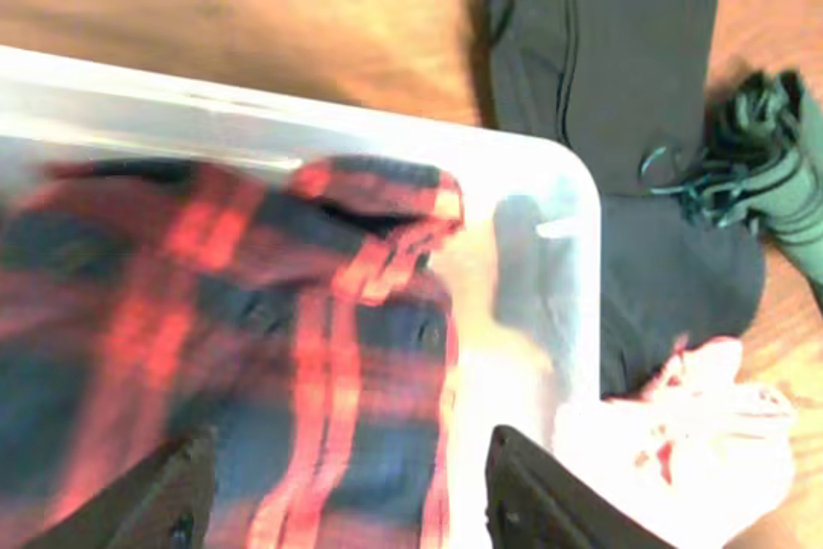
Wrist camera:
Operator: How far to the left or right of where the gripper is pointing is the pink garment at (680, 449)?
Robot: 0.232 m to the right
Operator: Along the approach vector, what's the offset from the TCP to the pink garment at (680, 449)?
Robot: 0.177 m
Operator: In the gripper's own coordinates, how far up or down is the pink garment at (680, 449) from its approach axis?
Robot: 0.180 m down
